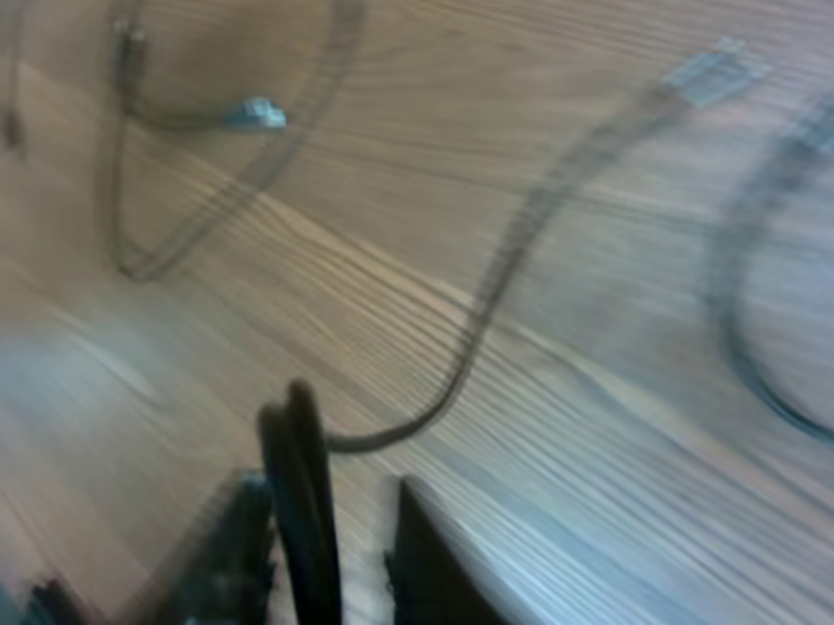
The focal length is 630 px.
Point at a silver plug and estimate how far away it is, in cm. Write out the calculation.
Position in the image: (722, 72)
Edge pixels: (703, 55), (729, 95)
Span in the image = sqrt((729 - 703)^2 + (95 - 55)^2) = 48 px
Physical span: about 2.0 cm
Distance from the camera = focal length * physical span / span in the image = 630 * 2.0 / 48 = 26.2 cm
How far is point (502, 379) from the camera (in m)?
0.302
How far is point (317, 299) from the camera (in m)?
0.367
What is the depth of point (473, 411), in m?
0.309
